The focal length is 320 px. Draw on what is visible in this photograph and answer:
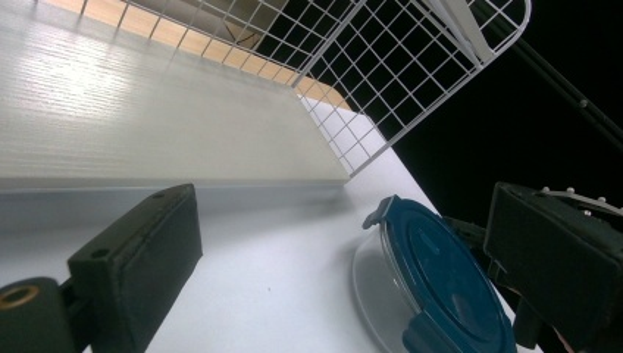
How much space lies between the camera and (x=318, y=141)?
37.9 cm

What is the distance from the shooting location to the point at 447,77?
1.13 m

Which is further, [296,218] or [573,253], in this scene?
[296,218]

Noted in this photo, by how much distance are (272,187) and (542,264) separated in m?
0.23

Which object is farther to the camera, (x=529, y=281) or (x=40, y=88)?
(x=40, y=88)

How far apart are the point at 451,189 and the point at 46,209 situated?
4.046 ft

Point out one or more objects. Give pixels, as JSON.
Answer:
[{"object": "dark blue lid", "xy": [441, 280]}]

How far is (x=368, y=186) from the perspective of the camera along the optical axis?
433mm

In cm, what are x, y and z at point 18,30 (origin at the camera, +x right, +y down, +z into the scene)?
(-17.7, -8.9, 19.2)

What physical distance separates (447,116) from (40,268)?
125.3 centimetres

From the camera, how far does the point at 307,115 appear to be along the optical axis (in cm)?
40.5

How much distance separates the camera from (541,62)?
3.307 feet

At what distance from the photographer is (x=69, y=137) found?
173 millimetres

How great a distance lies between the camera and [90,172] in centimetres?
16.9

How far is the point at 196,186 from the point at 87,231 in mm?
74

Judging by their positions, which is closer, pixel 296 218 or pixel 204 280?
pixel 204 280

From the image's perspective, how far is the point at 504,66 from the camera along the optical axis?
3.512ft

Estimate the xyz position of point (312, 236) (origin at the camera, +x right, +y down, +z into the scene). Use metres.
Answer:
(0.000, 0.053, 0.285)
